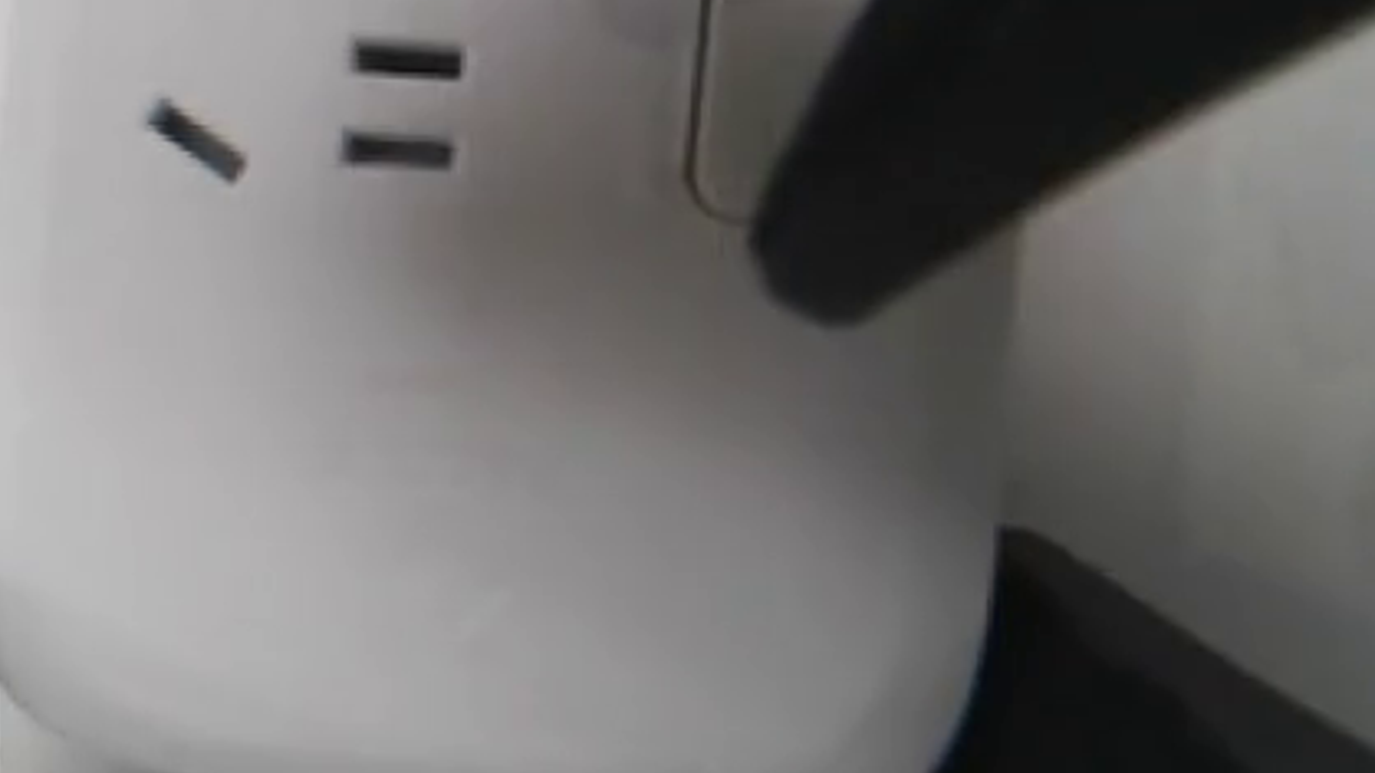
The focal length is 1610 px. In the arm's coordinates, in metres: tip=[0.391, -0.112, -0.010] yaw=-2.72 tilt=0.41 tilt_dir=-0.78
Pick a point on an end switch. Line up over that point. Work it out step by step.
End switch: at (735, 64)
Where the gripper would land: (477, 719)
Gap right in the image ≈ 0.018 m
Gap up in the image ≈ 0.046 m
Image right, in the arm's axes = (cos(yaw), sin(yaw)) = (cos(-2.72), sin(-2.72)) = (-0.912, -0.409)
Image up, in the arm's axes = (-sin(yaw), cos(yaw)) = (0.409, -0.912)
Move = gap right × image right + gap up × image up = 0.018 × (-0.912, -0.409) + 0.046 × (0.409, -0.912) = (0.002, -0.049) m
New position = tip + move = (0.391, -0.112) + (0.002, -0.049) = (0.393, -0.161) m
Length of the move = √(0.002² + (-0.049)²) = 0.049 m
Lined up to begin with (within 0.02 m)? 0.049 ≥ 0.02, so no
